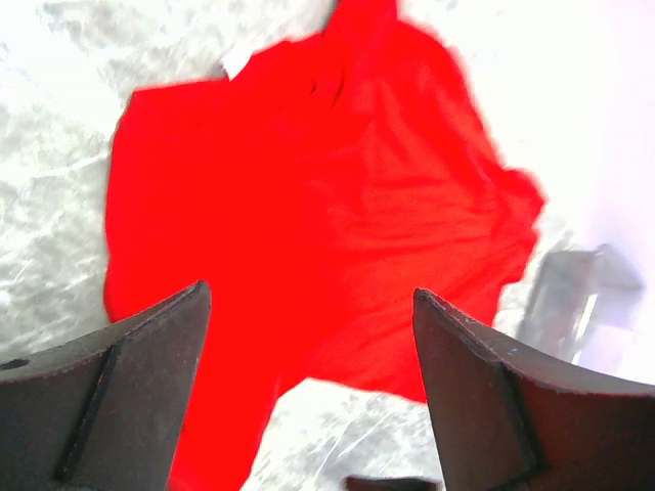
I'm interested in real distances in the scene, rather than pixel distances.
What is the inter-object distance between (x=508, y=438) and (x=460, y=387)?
0.026 m

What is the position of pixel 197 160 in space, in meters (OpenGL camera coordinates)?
(-0.105, 0.072, -0.325)

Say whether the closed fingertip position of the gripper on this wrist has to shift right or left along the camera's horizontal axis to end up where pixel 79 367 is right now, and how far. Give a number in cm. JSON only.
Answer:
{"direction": "left", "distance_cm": 4.0}

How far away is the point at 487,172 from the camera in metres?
0.550

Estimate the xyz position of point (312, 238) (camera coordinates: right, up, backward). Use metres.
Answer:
(-0.014, 0.009, -0.408)

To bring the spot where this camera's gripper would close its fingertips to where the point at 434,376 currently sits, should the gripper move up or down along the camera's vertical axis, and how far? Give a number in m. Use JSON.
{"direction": "down", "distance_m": 0.021}

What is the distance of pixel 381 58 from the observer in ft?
1.291

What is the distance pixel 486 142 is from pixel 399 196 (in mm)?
173

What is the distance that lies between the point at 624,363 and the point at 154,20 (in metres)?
1.075

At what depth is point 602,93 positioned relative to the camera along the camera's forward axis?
0.578m

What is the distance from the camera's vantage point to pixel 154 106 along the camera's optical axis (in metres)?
0.299

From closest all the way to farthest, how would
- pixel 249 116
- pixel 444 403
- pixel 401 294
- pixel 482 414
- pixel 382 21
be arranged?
pixel 482 414 → pixel 444 403 → pixel 249 116 → pixel 382 21 → pixel 401 294

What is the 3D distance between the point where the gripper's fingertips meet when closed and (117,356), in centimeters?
7.5

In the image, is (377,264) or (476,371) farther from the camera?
(377,264)

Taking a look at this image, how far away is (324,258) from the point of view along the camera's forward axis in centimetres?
42.3

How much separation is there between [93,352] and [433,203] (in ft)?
1.544

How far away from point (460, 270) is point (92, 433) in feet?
1.800

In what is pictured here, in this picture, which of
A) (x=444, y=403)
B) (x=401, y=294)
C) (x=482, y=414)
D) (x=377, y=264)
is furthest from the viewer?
(x=401, y=294)

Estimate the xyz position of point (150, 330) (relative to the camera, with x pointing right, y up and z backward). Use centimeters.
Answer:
(-4.4, -2.1, -10.0)

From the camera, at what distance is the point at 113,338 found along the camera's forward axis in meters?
0.092

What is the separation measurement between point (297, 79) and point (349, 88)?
51mm

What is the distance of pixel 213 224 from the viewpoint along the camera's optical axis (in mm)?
344

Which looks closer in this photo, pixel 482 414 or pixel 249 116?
pixel 482 414

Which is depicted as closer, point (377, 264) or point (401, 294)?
point (377, 264)

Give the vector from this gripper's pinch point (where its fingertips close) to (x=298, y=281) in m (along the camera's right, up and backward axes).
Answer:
(-0.022, -0.016, -0.257)

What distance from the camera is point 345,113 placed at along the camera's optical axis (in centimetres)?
38.7

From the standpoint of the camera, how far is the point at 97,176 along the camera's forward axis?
0.294 meters
